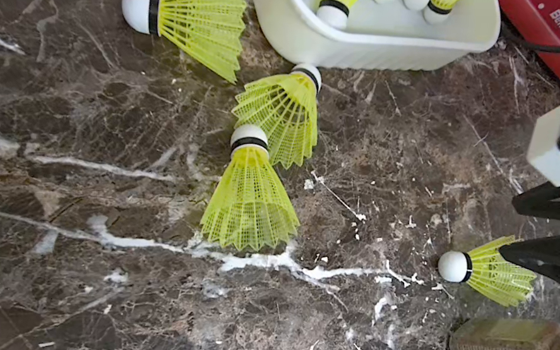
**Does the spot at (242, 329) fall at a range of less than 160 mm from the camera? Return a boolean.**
false

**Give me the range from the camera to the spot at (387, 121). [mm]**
Roughly 402 mm from the viewpoint.

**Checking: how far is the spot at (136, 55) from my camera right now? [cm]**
Around 30.3 cm.

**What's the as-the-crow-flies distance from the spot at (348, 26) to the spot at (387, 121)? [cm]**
8.8 cm or so.

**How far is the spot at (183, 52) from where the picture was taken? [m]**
Depth: 0.320 m.

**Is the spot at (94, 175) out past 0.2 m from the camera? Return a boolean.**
true

